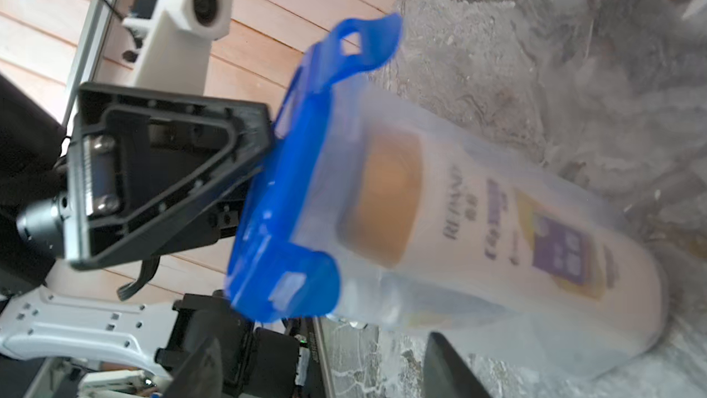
Operator: pointing line of jaws within 0.043m of the lid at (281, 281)
Return a boolean.
Robot: True
Operator: Find the depth of the lid. Report lengths in m. No need to be exact.
Robot: About 0.10m.
